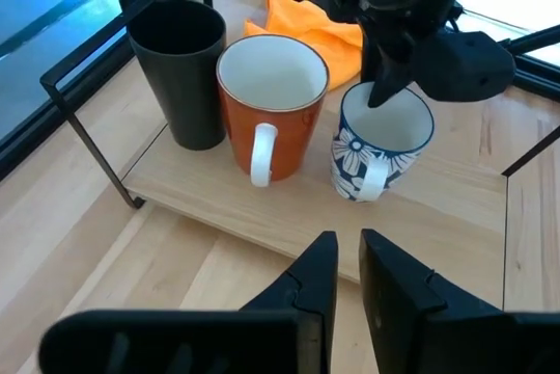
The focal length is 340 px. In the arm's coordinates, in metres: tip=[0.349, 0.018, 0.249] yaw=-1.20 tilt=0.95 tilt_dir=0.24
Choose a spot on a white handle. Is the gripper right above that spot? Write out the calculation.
White handle: pixel (262, 153)
Spot straight below the gripper: (281, 359)
Error right in the image ≈ -0.033 m
Error up in the image ≈ 0.124 m
Image right, in the arm's axes = (cos(yaw), sin(yaw)) = (cos(-1.20), sin(-1.20)) = (0.362, -0.932)
Image up, in the arm's axes = (-sin(yaw), cos(yaw)) = (0.932, 0.362)
Move = error right × image right + error up × image up = -0.033 × (0.362, -0.932) + 0.124 × (0.932, 0.362) = (0.104, 0.076) m
Goal = tip + move = (0.349, 0.018) + (0.104, 0.076) = (0.453, 0.094) m
Length of the move = √(0.104² + 0.076²) = 0.129 m
Lined up (within 0.02 m)? 0.129 ≥ 0.02, so no
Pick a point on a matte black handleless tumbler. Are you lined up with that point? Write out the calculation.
Matte black handleless tumbler: pixel (178, 73)
Spot straight below the gripper: (281, 359)
Error right in the image ≈ -0.106 m
Error up in the image ≈ 0.183 m
Image right, in the arm's axes = (cos(yaw), sin(yaw)) = (cos(-1.20), sin(-1.20)) = (0.362, -0.932)
Image up, in the arm's axes = (-sin(yaw), cos(yaw)) = (0.932, 0.362)
Move = error right × image right + error up × image up = -0.106 × (0.362, -0.932) + 0.183 × (0.932, 0.362) = (0.132, 0.165) m
Goal = tip + move = (0.349, 0.018) + (0.132, 0.165) = (0.481, 0.183) m
Length of the move = √(0.132² + 0.165²) = 0.211 m
Lined up (within 0.02 m)? 0.211 ≥ 0.02, so no
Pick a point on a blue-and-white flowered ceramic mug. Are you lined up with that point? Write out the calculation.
Blue-and-white flowered ceramic mug: pixel (382, 145)
Spot straight below the gripper: (281, 359)
Error right in the image ≈ 0.068 m
Error up in the image ≈ 0.153 m
Image right, in the arm's axes = (cos(yaw), sin(yaw)) = (cos(-1.20), sin(-1.20)) = (0.362, -0.932)
Image up, in the arm's axes = (-sin(yaw), cos(yaw)) = (0.932, 0.362)
Move = error right × image right + error up × image up = 0.068 × (0.362, -0.932) + 0.153 × (0.932, 0.362) = (0.167, -0.008) m
Goal = tip + move = (0.349, 0.018) + (0.167, -0.008) = (0.516, 0.010) m
Length of the move = √(0.167² + (-0.008)²) = 0.167 m
Lined up (within 0.02 m)? 0.167 ≥ 0.02, so no
